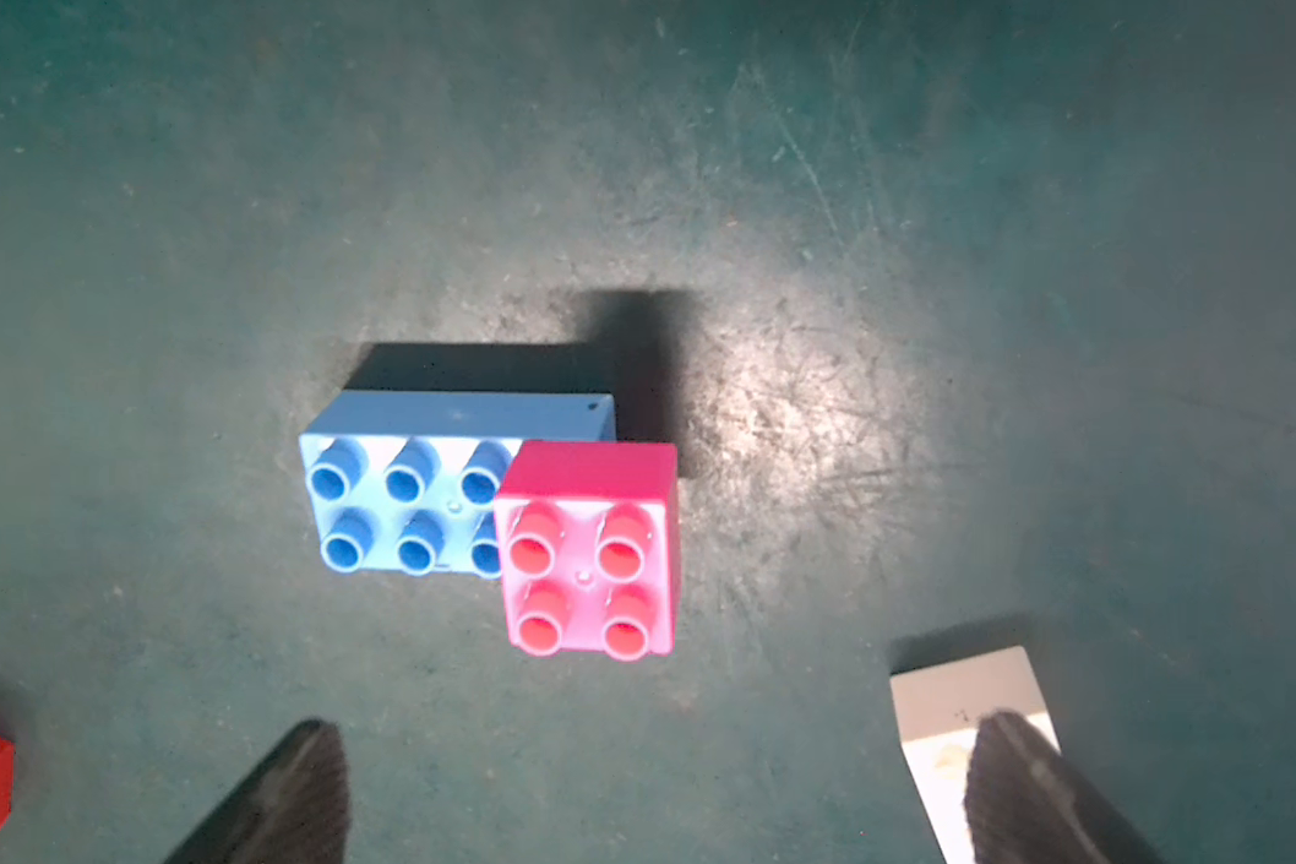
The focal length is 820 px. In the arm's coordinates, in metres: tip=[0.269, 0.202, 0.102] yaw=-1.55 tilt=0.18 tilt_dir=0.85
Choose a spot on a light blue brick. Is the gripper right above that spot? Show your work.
Light blue brick: at (408, 495)
Going straight down, the gripper lands at: (677, 488)
Offset right in the image ≈ -0.057 m
Offset up in the image ≈ -0.012 m
Image right, in the arm's axes = (cos(yaw), sin(yaw)) = (cos(-1.55), sin(-1.55)) = (0.021, -1.000)
Image up, in the arm's axes = (-sin(yaw), cos(yaw)) = (1.000, 0.021)
Move = offset right × image right + offset up × image up = -0.057 × (0.021, -1.000) + (-0.012) × (1.000, 0.021) = (-0.013, 0.057) m
Goal = tip + move = (0.269, 0.202) + (-0.013, 0.057) = (0.256, 0.259) m
Length of the move = √((-0.013)² + 0.057²) = 0.058 m
Lined up (within 0.02 m)? 0.058 ≥ 0.02, so no
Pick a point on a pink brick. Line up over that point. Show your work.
Pink brick: at (589, 549)
Going straight down, the gripper lands at: (677, 488)
Offset right in the image ≈ -0.016 m
Offset up in the image ≈ -0.010 m
Image right, in the arm's axes = (cos(yaw), sin(yaw)) = (cos(-1.55), sin(-1.55)) = (0.021, -1.000)
Image up, in the arm's axes = (-sin(yaw), cos(yaw)) = (1.000, 0.021)
Move = offset right × image right + offset up × image up = -0.016 × (0.021, -1.000) + (-0.010) × (1.000, 0.021) = (-0.010, 0.016) m
Goal = tip + move = (0.269, 0.202) + (-0.010, 0.016) = (0.259, 0.218) m
Length of the move = √((-0.010)² + 0.016²) = 0.019 m
Lined up before the move (within 0.02 m)? 0.019 < 0.02, so yes
